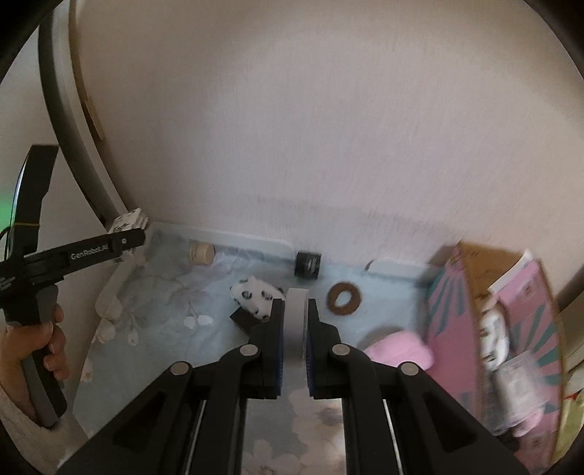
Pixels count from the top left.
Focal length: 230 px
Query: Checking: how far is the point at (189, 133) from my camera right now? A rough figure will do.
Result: 207mm
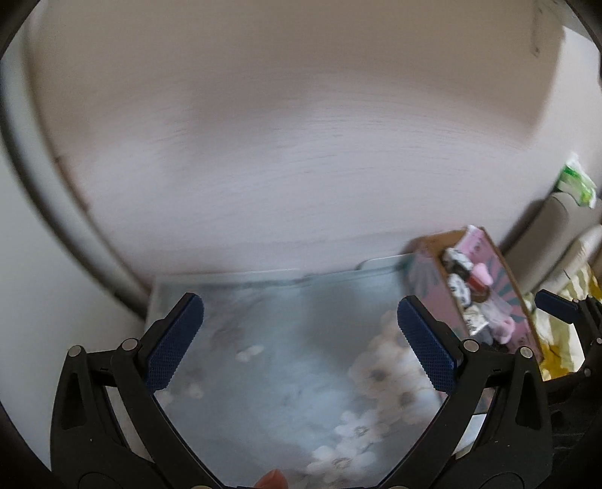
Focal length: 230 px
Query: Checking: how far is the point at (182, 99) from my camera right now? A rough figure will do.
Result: 168mm
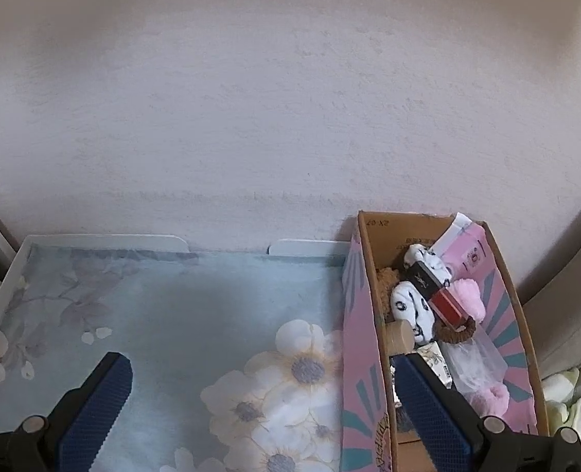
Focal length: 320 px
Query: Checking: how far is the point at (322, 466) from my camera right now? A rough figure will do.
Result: 257mm
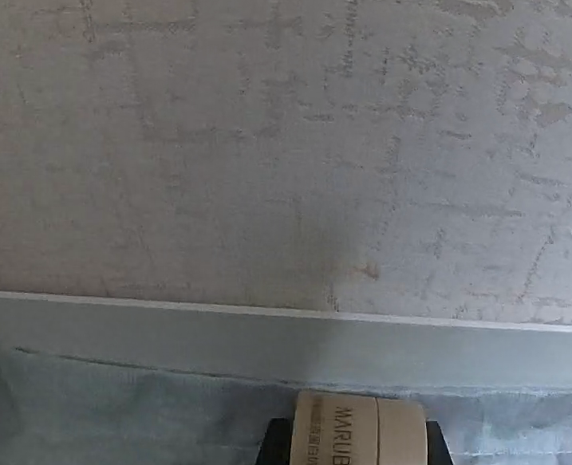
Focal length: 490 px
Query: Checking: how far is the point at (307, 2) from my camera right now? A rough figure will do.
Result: 94mm
